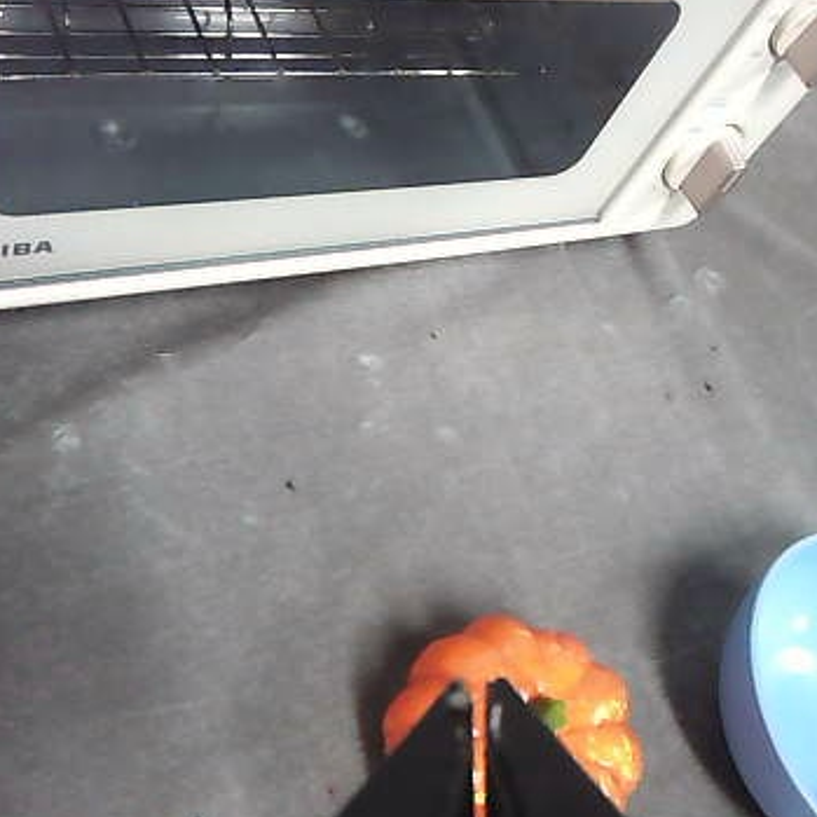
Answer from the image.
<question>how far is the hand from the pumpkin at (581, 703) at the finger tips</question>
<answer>approx 9.3 inches</answer>
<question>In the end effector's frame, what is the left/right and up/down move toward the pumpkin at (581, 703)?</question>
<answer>right by 1.3 inches, down by 5.0 inches</answer>
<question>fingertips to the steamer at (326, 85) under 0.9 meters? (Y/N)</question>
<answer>Y</answer>
